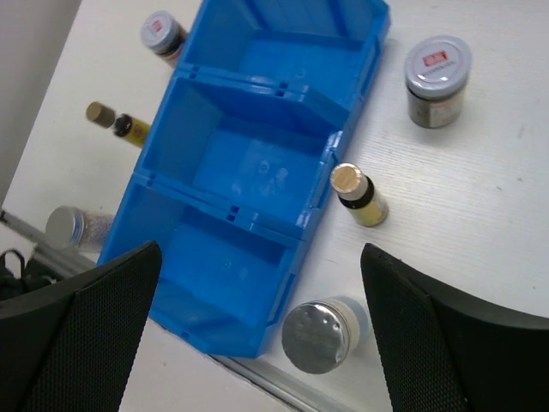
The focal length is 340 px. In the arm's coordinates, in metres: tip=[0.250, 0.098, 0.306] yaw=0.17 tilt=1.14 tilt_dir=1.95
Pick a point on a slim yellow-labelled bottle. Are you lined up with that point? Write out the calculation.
Slim yellow-labelled bottle: pixel (358, 195)
Where the gripper would land if lowered vertically: (366, 270)
Gap right in the image ~ 0.016 m, ignoring height (the point only appears left of the landing spot because of the viewpoint)
Gap up in the image ~ 0.063 m
Image right, in the arm's axes = (cos(yaw), sin(yaw)) = (cos(0.17), sin(0.17)) = (0.986, 0.169)
Image up, in the arm's axes = (-sin(yaw), cos(yaw)) = (-0.169, 0.986)
Move = gap right * image right + gap up * image up = 0.016 * (0.986, 0.169) + 0.063 * (-0.169, 0.986) = (0.005, 0.065) m
New position = tip + move = (0.250, 0.098) + (0.005, 0.065) = (0.255, 0.163) m
Length of the move = sqrt(0.005**2 + 0.065**2) = 0.065 m
Lined up (within 0.02 m)? 0.065 >= 0.02, so no
